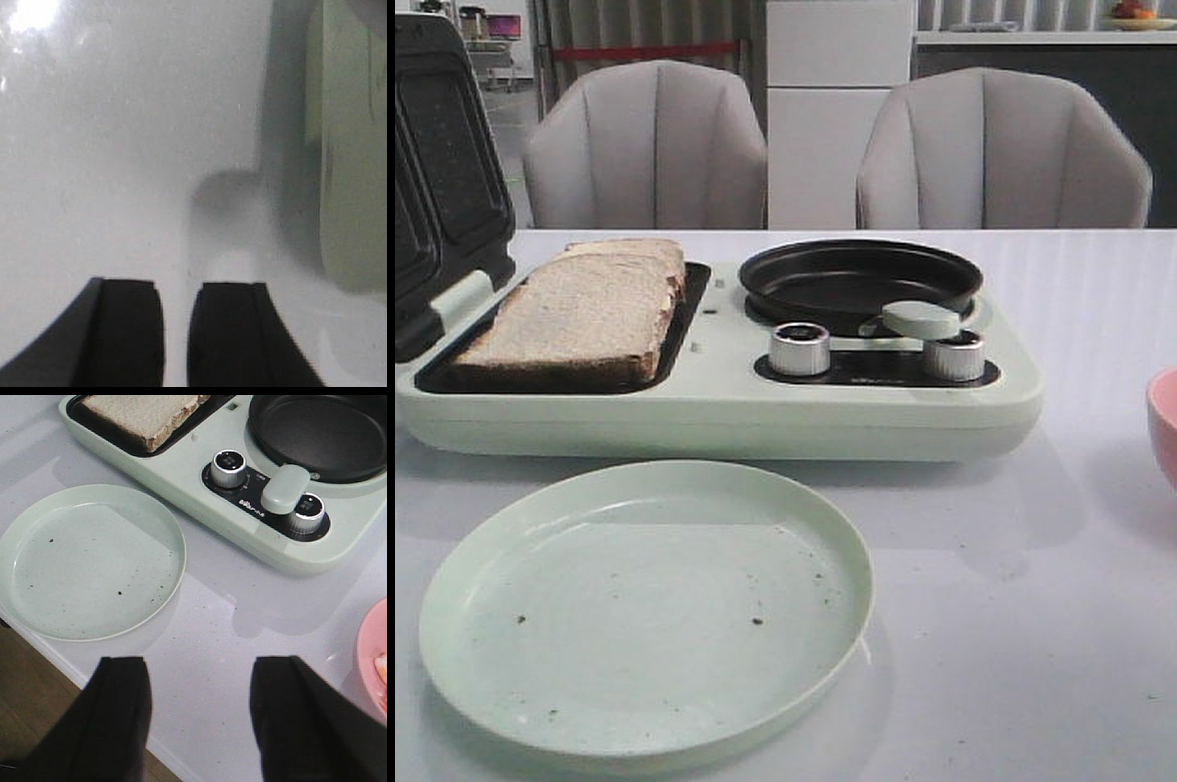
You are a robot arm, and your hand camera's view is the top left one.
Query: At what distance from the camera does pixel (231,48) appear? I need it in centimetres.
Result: 38.2 centimetres
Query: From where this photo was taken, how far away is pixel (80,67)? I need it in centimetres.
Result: 35.3 centimetres
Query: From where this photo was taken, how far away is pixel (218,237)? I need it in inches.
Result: 13.9 inches
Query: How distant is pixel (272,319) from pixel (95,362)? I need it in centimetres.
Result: 3.1 centimetres
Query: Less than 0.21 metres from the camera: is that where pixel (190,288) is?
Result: no
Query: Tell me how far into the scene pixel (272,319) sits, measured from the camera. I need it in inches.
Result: 4.1 inches
